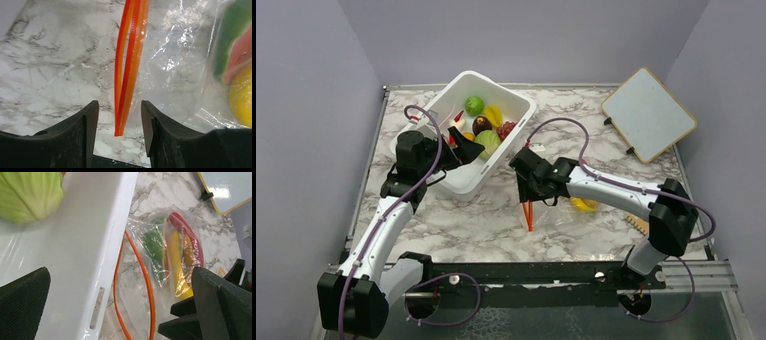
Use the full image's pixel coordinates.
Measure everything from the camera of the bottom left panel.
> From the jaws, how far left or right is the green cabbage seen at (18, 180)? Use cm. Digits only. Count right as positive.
-11
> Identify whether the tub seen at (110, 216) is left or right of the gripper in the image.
left
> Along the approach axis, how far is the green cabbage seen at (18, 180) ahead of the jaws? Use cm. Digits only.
13
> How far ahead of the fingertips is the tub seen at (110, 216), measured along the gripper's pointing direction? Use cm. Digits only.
10
